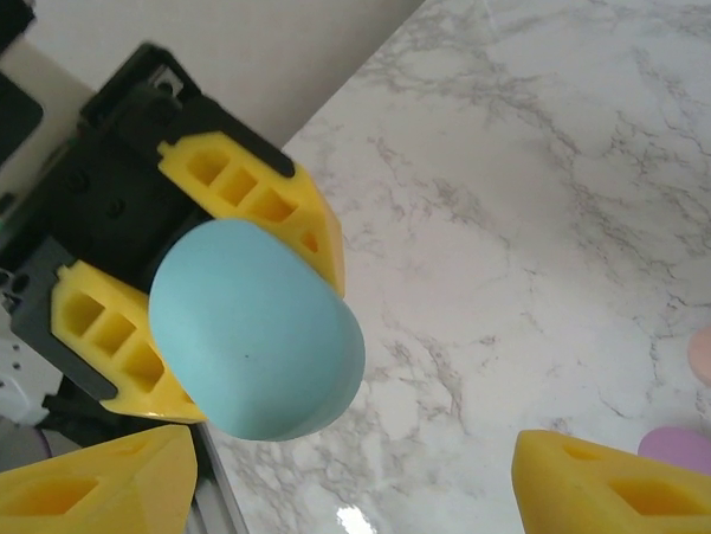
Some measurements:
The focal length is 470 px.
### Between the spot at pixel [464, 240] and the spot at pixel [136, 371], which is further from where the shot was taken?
the spot at pixel [464, 240]

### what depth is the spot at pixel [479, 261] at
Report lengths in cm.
43.5 cm

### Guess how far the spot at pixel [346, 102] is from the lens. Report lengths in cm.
68.8 cm

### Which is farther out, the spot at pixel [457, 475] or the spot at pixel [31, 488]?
the spot at pixel [457, 475]

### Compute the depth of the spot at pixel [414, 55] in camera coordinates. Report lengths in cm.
65.7 cm

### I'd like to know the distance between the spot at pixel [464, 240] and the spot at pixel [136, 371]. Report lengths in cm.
37.4 cm

